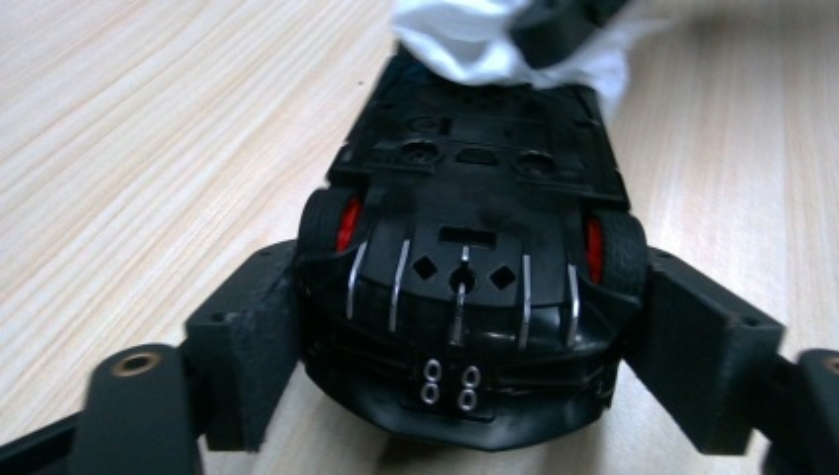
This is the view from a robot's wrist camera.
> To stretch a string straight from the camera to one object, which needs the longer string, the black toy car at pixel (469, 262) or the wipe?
the wipe
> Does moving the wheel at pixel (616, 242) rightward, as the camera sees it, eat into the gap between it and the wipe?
no
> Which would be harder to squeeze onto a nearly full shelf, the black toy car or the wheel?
the black toy car
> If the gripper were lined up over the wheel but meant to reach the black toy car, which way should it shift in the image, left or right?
left
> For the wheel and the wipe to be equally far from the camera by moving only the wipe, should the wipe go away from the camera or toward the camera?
toward the camera
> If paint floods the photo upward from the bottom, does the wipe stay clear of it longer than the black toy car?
yes
